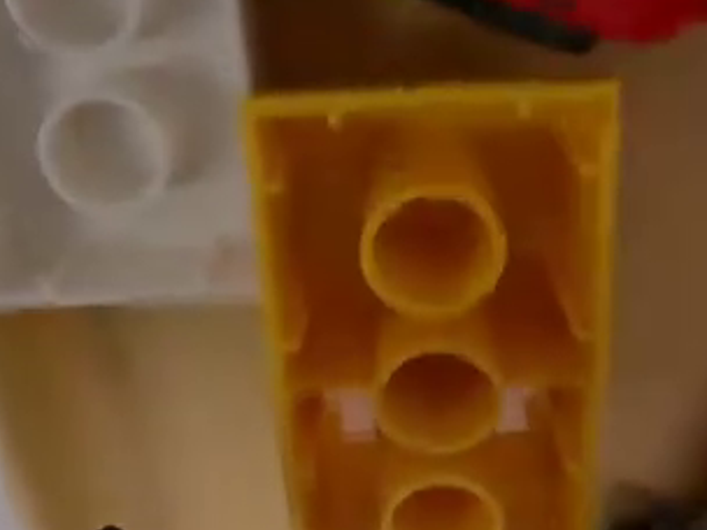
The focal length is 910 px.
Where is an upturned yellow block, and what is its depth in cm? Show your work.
Position in the image: (436, 331)
Endpoints: (276, 368), (607, 358)
Apparent size = √((607 − 276)² + (368 − 358)²) = 331 px
Physical size ≈ 3.2 cm
Distance from the camera = focal length × physical size ÷ apparent size = 910 × 3.2 ÷ 331 = 8.8 cm
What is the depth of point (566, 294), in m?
0.089
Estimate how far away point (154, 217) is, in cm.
9.6
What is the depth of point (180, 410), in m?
0.119
